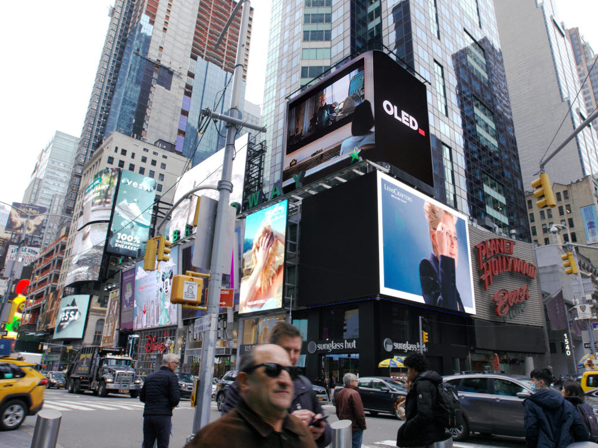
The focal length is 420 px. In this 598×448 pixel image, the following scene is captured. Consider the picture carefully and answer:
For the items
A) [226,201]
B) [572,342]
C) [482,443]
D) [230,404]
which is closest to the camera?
[230,404]

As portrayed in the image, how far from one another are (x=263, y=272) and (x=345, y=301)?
28.6 ft

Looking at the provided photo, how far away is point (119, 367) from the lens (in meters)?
25.5

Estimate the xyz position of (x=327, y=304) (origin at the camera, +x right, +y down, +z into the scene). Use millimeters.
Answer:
(2176, 6119, 32059)

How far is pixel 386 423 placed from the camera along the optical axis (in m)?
15.2

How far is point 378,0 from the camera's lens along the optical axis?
61.2m

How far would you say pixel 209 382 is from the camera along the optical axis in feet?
24.2

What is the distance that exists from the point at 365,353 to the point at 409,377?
24.4 m

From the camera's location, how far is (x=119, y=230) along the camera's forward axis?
71.6m

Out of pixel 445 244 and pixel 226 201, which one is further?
pixel 445 244

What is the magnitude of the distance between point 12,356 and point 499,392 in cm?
2163

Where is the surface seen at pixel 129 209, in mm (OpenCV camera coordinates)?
(-30347, -2539, 75730)

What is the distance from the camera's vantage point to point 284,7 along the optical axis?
70.1 meters

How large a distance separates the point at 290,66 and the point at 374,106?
100 feet

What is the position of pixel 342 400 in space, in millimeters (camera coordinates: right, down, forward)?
(664, 2688, 6405)

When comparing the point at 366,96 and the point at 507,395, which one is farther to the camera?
the point at 366,96

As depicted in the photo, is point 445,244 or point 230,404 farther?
point 445,244

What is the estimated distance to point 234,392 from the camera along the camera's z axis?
3342 millimetres

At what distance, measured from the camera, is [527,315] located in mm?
41437

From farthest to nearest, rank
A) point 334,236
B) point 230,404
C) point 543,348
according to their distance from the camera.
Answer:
point 543,348
point 334,236
point 230,404

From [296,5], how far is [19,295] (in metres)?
59.3

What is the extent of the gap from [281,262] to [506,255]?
2252cm

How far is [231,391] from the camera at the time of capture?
338 cm
